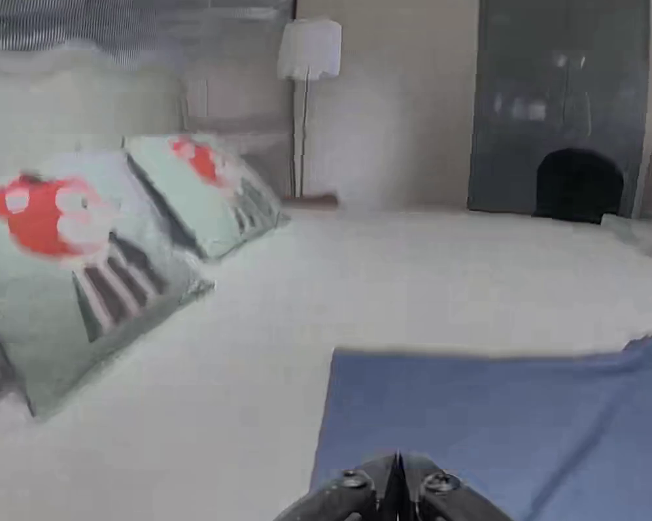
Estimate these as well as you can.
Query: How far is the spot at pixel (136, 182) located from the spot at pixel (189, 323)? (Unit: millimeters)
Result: 495 mm
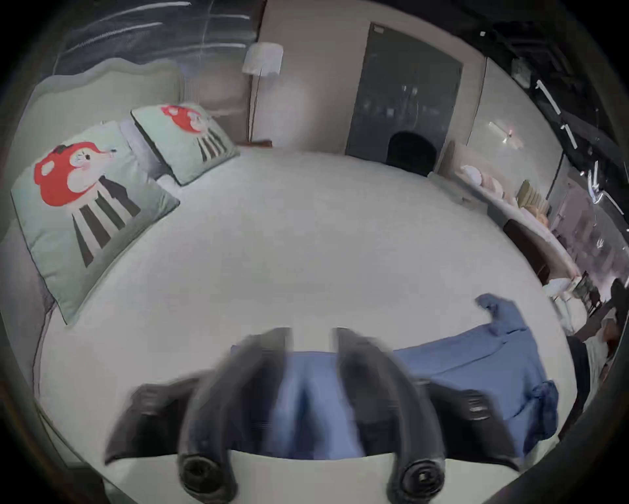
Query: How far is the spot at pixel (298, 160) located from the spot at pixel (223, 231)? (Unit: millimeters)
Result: 579 mm
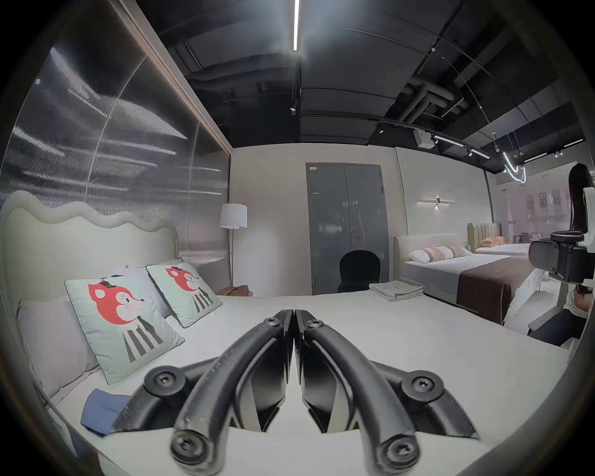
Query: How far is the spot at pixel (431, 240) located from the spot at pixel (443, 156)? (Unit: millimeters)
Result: 2398 mm
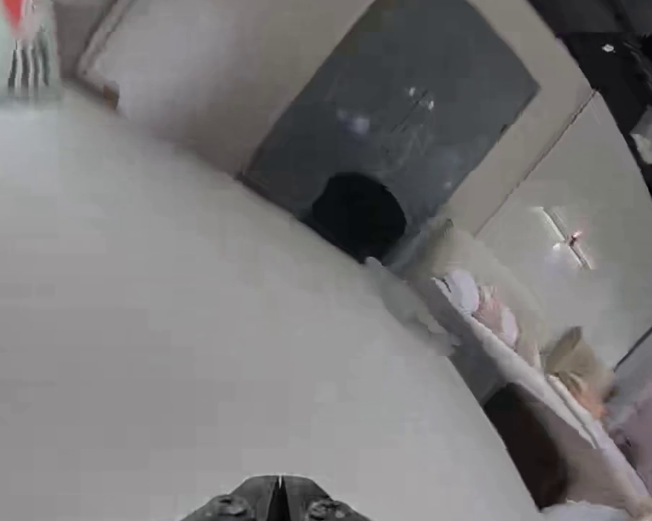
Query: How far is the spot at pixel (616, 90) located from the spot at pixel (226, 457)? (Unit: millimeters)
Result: 4354 mm
